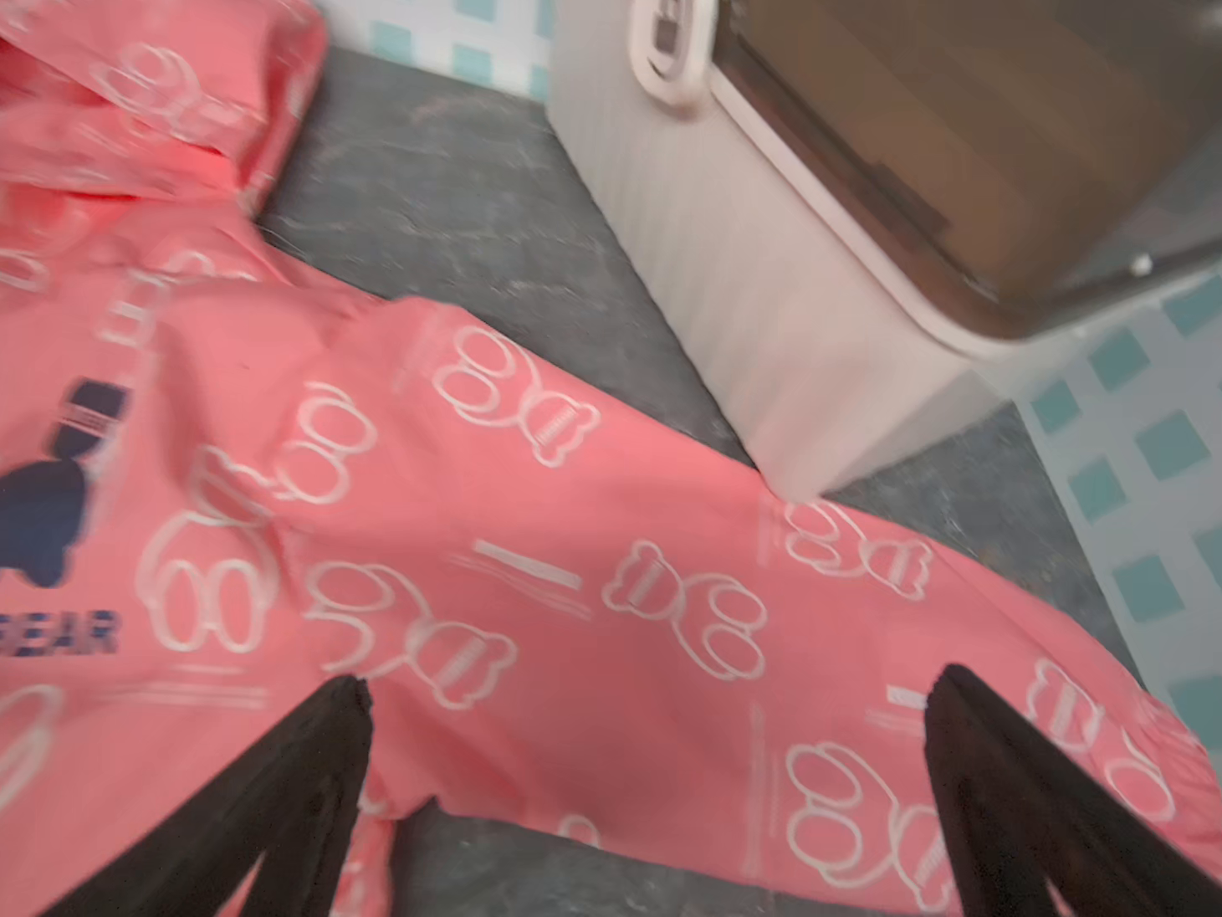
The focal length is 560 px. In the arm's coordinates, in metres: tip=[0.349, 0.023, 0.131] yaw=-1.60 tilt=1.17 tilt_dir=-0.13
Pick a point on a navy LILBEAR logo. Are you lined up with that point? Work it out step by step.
Navy LILBEAR logo: pixel (12, 525)
Going straight down, the gripper lands at: (552, 810)
Gap right in the image ~ -0.177 m
Gap up in the image ~ 0.061 m
Image right, in the arm's axes = (cos(yaw), sin(yaw)) = (cos(-1.60), sin(-1.60)) = (-0.029, -1.000)
Image up, in the arm's axes = (-sin(yaw), cos(yaw)) = (1.000, -0.029)
Move = gap right * image right + gap up * image up = -0.177 * (-0.029, -1.000) + 0.061 * (1.000, -0.029) = (0.066, 0.175) m
New position = tip + move = (0.349, 0.023) + (0.066, 0.175) = (0.415, 0.198) m
Length of the move = sqrt(0.066**2 + 0.175**2) = 0.187 m
Lined up (within 0.02 m)? 0.187 >= 0.02, so no
